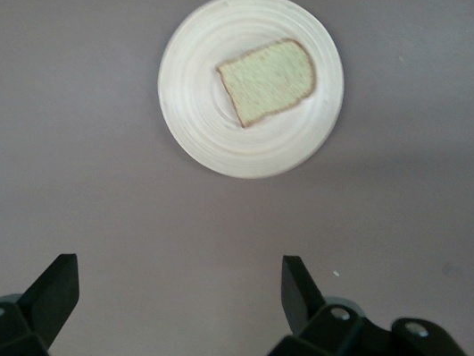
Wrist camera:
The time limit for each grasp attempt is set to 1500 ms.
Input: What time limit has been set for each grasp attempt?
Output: The time limit for each grasp attempt is 1500 ms.
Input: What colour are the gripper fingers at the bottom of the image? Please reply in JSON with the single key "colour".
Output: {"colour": "black"}
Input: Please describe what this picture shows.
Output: A slice of bread lies on a round white plate on a plain grey surface, with two black gripper fingers visible at the lower edge.
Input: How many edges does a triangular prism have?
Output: Nine edges
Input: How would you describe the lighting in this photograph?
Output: The lighting is rather dim and soft, without strong highlights.
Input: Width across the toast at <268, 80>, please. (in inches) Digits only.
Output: 5.8
